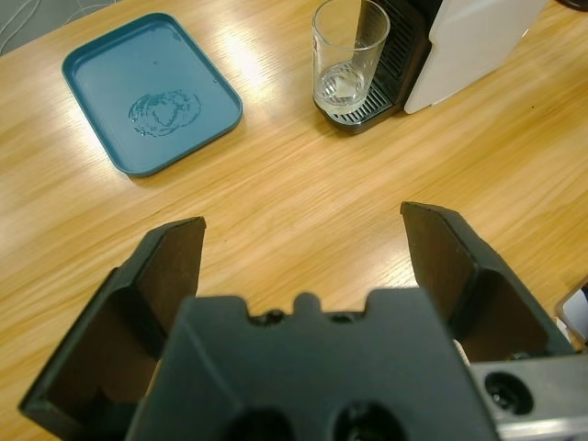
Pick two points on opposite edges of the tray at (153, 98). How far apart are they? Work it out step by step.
Real size ~ 17.3 cm
Edges: (91, 125), (207, 58)
Apparent size = sqrt((207 - 91)**2 + (125 - 58)**2) = 134 px
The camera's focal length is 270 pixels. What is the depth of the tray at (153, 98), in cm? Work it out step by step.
Depth = focal length * real size / apparent size = 270 * 17.3 / 134 = 34.9 cm
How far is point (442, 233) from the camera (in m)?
0.092
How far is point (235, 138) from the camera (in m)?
0.341
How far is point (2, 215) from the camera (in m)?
0.306
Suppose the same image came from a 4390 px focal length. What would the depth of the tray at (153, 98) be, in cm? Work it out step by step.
Depth = focal length * real size / apparent size = 4390 * 17.3 / 134 = 566.8 cm
